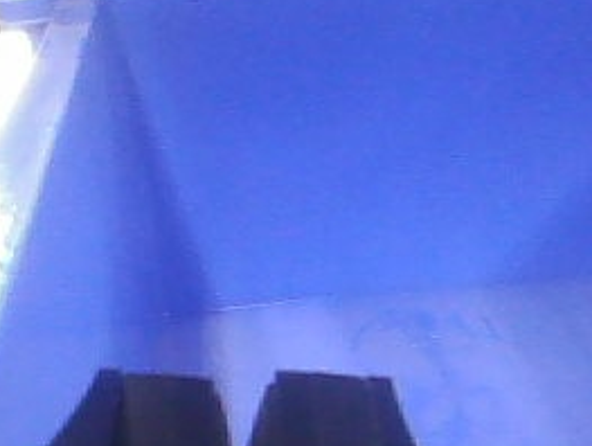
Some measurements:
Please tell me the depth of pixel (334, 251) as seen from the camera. 53.5 cm
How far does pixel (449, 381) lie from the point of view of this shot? 48.3 cm
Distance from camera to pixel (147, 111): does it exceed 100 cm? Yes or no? No
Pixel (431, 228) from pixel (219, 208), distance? 10.1 cm
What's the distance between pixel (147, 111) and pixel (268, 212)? 7.7 cm
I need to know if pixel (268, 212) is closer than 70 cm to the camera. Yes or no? Yes
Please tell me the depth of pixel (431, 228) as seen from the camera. 53.5 cm
